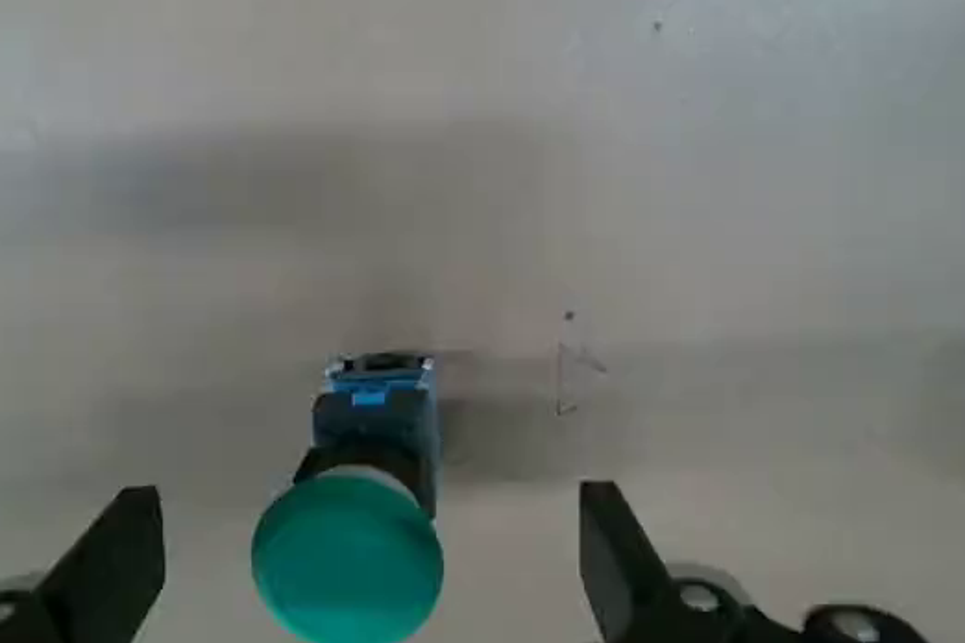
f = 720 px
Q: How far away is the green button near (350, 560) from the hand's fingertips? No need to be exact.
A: I estimate 2 centimetres.
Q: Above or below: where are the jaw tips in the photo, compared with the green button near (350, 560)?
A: The jaw tips appear above the green button near (350, 560) in the photo.
